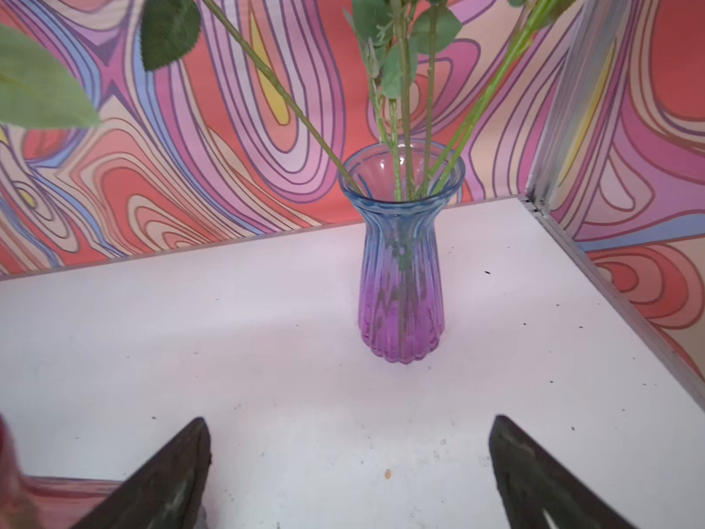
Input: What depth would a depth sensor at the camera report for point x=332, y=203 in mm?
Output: Approximately 576 mm.
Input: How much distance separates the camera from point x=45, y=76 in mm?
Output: Approximately 105 mm.
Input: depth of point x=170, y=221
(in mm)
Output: Approximately 568 mm.
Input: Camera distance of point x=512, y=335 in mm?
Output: Approximately 373 mm.
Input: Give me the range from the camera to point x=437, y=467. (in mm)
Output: Approximately 289 mm.
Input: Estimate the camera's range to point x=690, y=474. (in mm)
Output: Approximately 268 mm.
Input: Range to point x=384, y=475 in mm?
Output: Approximately 288 mm.
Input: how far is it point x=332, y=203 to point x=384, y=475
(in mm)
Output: Approximately 424 mm.
